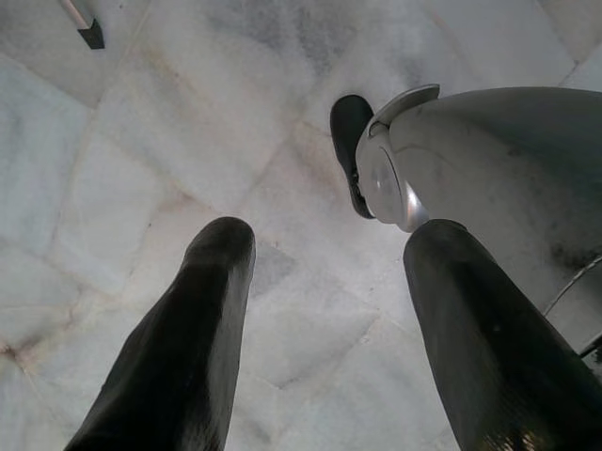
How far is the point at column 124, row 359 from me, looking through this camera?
That's 0.062 m.
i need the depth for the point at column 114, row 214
It's about 0.620 m away.
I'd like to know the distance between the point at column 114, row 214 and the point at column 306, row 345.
Just about 0.398 m.
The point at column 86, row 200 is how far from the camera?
0.614 m or so.
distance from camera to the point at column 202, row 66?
0.547 m or so.
